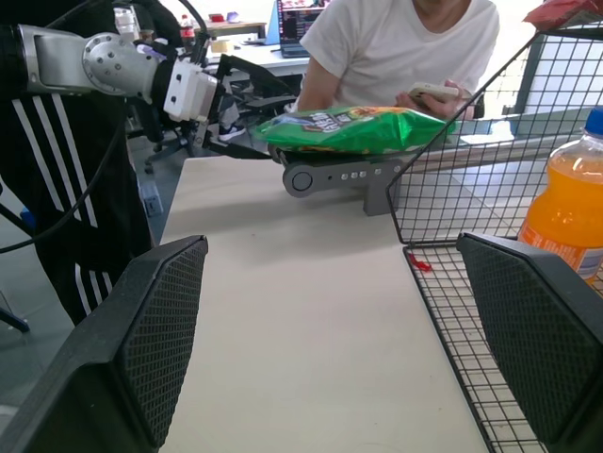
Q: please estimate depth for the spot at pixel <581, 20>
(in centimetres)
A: About 22.2 cm.
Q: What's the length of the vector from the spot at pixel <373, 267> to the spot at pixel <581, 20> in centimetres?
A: About 23.7 cm.
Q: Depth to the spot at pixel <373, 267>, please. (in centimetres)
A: About 36.3 cm.
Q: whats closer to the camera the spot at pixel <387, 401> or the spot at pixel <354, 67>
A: The spot at pixel <387, 401>.
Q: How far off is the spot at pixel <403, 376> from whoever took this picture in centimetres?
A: About 26.0 cm.
